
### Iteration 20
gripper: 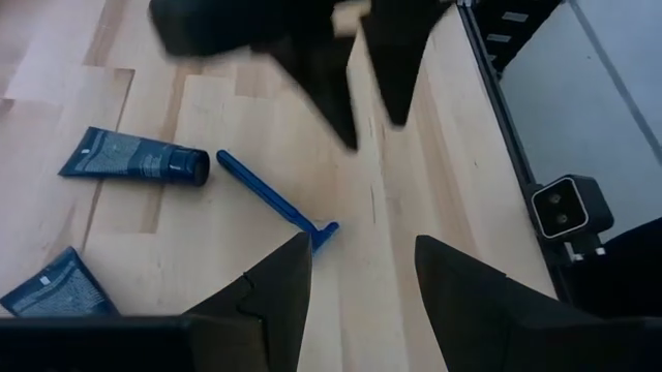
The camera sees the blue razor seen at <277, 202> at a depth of 25.5cm.
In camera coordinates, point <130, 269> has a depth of 22.5cm.

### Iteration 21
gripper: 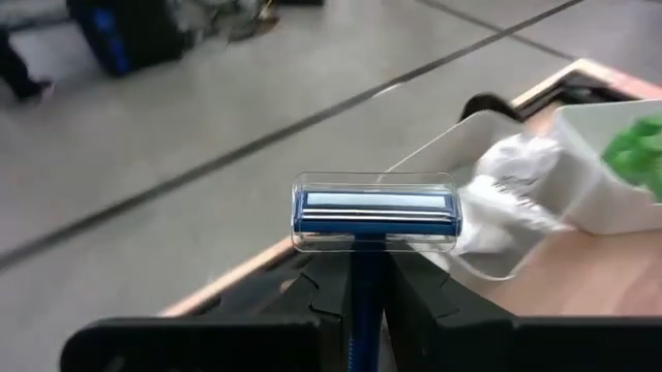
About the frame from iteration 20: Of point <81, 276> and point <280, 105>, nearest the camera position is point <81, 276>.
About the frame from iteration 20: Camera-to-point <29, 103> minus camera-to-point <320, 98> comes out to 8.9cm.
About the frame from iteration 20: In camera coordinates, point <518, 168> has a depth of 33.2cm.
